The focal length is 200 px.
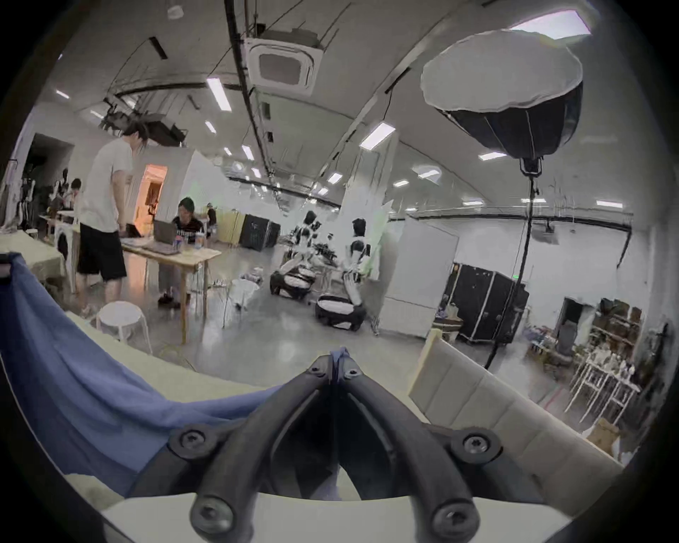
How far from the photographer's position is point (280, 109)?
4764 millimetres

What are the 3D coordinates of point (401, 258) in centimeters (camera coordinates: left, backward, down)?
(-89.2, -281.6, -18.8)

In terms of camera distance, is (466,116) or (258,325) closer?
(466,116)

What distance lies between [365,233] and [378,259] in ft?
2.282

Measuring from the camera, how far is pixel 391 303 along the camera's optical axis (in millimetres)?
2910

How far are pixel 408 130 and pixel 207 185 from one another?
689.3 cm

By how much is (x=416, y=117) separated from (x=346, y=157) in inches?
110.18

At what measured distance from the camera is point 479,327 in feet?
10.378

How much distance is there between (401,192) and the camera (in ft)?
22.610

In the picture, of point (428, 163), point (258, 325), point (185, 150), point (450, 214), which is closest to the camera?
point (258, 325)

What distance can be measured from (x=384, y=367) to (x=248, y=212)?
286.91 inches

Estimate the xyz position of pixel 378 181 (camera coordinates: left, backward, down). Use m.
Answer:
(-1.151, -5.471, -2.659)

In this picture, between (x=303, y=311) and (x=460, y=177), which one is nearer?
(x=303, y=311)

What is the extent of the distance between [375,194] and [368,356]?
185.91 inches

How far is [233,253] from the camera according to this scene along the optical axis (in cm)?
576.5

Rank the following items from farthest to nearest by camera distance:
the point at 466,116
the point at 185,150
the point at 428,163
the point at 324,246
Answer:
1. the point at 428,163
2. the point at 185,150
3. the point at 324,246
4. the point at 466,116

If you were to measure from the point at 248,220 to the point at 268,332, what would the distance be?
6214mm

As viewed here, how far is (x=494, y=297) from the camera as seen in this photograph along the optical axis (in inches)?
122.60

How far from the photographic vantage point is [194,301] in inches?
83.53

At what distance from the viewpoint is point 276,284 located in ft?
10.837

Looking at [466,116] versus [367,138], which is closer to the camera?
[466,116]

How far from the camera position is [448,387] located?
0.682 m

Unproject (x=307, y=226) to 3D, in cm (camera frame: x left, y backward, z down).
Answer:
(55.6, -334.8, -77.1)
